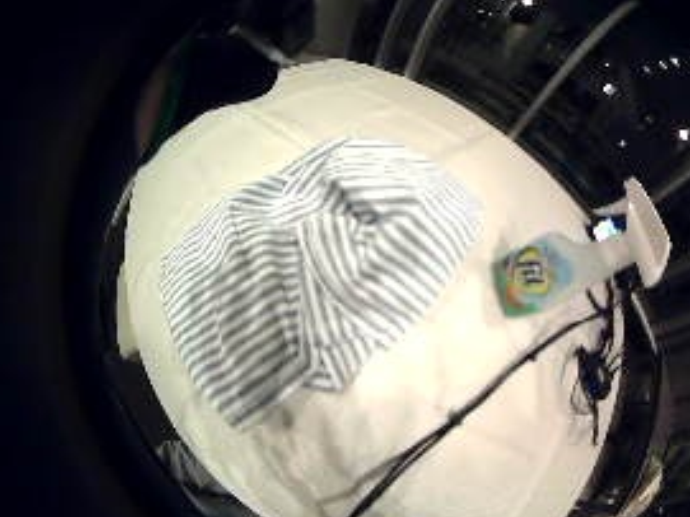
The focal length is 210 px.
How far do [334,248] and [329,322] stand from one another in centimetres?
6.3

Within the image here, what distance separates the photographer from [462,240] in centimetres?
16.6

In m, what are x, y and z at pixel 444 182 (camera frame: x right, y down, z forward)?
(0.094, -0.078, 0.182)

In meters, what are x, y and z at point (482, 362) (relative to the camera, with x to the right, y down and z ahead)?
(0.141, 0.117, 0.172)

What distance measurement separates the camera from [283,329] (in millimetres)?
168

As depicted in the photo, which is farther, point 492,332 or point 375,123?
point 375,123

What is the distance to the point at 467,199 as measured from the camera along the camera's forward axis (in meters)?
0.181

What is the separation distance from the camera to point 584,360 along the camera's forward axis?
13.4 cm

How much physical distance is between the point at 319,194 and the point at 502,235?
0.853 ft

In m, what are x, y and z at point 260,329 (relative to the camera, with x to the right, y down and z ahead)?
(-0.072, 0.055, 0.159)

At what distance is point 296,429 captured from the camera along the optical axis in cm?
15.2

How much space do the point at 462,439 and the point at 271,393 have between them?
19.0 centimetres

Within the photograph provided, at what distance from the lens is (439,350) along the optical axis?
0.182 meters

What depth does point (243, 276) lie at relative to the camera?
176mm

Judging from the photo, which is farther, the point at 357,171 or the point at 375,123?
the point at 375,123

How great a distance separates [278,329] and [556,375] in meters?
0.350

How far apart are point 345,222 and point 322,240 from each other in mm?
24

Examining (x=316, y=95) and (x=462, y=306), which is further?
(x=316, y=95)

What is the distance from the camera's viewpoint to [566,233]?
0.249 m

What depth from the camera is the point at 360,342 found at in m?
0.178
